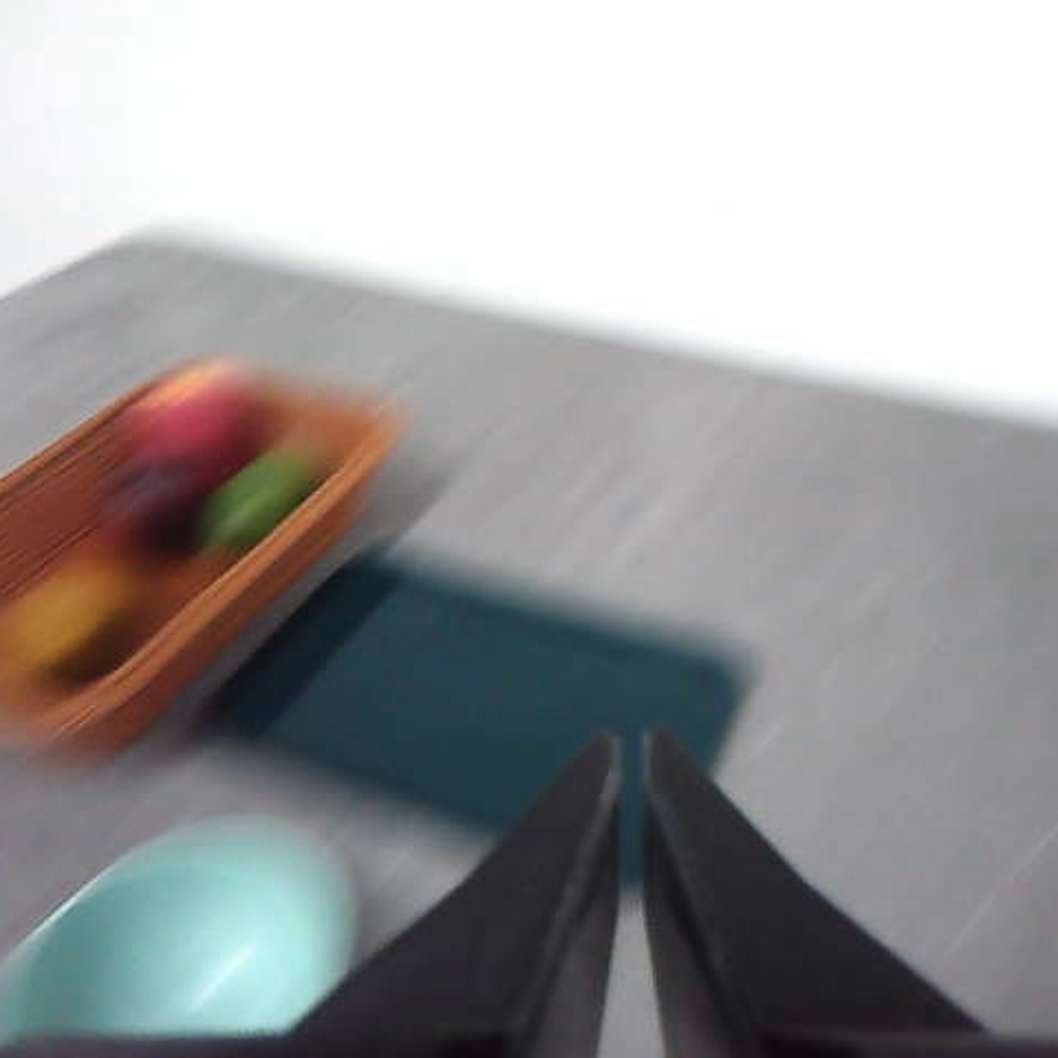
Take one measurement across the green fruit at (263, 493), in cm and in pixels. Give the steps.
Actual size ≈ 7.8 cm
Endpoints: (204, 543), (304, 460)
Apparent size = √((304 − 204)² + (543 − 460)²) = 130 px
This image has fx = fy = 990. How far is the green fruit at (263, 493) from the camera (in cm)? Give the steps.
Distance = focal length × actual size ÷ apparent size = 990 × 7.8 ÷ 130 = 59.4 cm
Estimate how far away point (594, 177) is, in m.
0.847
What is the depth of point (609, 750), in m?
0.120
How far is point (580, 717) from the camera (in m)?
0.542
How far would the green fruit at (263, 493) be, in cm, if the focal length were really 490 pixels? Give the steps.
Distance = focal length × actual size ÷ apparent size = 490 × 7.8 ÷ 130 = 29.4 cm
